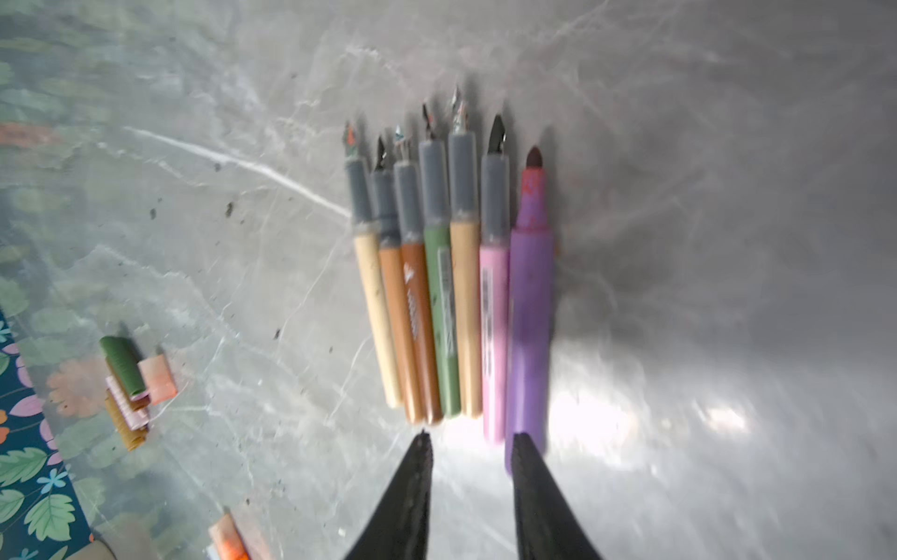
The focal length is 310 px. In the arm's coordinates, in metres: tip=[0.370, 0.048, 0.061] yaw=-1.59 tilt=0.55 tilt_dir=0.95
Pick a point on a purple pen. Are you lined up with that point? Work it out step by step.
Purple pen: at (529, 316)
Where the gripper would land: (504, 393)
Error right in the picture ≈ 0.009 m
Error up in the picture ≈ 0.031 m
Picture right, in the arm's axes = (cos(yaw), sin(yaw)) = (cos(-1.59), sin(-1.59)) = (-0.019, -1.000)
Picture up, in the arm's axes = (-sin(yaw), cos(yaw)) = (1.000, -0.019)
Move = error right × picture right + error up × picture up = 0.009 × (-0.019, -1.000) + 0.031 × (1.000, -0.019) = (0.031, -0.010) m
Goal = tip + move = (0.370, 0.048) + (0.031, -0.010) = (0.401, 0.038) m
Distance to move = √(0.031² + (-0.010)²) = 0.033 m
Lined up (within 0.02 m)? 0.033 ≥ 0.02, so no
